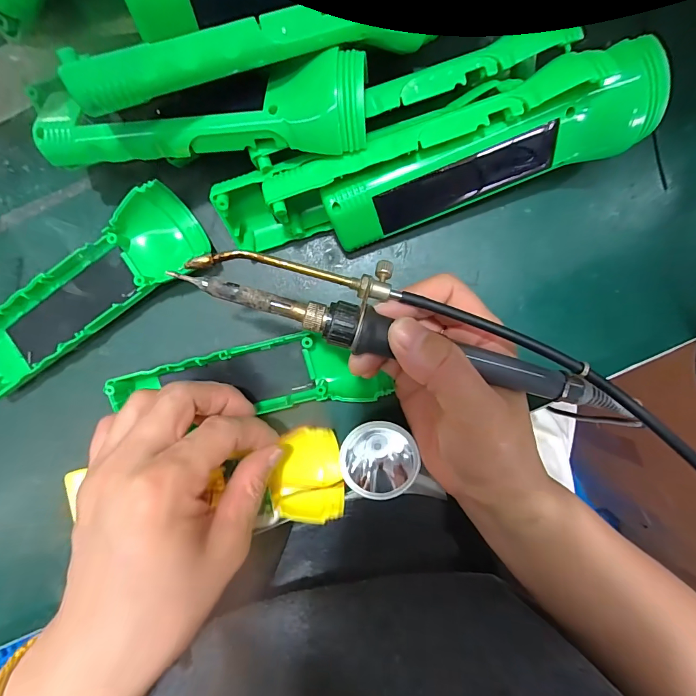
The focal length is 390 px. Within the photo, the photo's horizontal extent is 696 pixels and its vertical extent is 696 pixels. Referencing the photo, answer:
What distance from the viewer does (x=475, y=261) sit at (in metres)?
0.238

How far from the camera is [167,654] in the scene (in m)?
0.150

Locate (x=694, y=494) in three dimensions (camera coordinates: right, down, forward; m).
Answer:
(0.499, 0.211, 0.559)

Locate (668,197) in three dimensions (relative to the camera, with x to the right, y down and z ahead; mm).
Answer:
(189, -89, 229)

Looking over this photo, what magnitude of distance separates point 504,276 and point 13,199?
0.310 meters

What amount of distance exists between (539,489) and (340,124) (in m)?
0.191

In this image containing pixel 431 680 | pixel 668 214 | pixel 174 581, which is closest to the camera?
pixel 174 581

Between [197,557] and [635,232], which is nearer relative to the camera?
[197,557]

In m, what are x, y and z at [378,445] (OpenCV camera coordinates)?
(0.019, 0.061, 0.243)

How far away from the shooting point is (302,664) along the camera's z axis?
0.659 ft

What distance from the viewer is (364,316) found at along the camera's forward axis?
0.163 meters

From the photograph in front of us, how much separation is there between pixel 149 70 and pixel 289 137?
6.0cm

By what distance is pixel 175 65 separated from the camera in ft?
0.511

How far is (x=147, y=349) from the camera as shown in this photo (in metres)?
0.245

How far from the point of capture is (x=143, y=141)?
0.189 meters

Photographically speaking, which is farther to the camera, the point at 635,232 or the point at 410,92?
the point at 635,232

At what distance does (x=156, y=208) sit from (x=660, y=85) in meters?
0.261

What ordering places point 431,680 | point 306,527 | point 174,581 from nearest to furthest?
point 174,581 → point 431,680 → point 306,527

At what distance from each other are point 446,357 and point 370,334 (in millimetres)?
33

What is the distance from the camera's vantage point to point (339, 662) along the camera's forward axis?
0.198 m

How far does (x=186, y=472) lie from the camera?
0.158 metres

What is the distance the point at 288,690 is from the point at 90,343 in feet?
0.730
